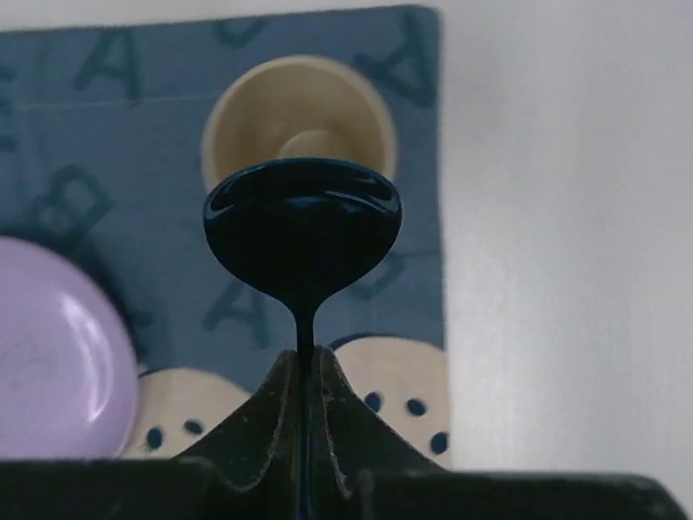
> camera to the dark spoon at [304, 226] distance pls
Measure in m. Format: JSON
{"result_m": 0.131}
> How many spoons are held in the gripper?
There is one spoon held in the gripper.
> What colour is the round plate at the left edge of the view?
Light purple
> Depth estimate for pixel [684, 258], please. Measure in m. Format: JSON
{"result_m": 0.374}
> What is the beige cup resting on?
A blue mat with letters
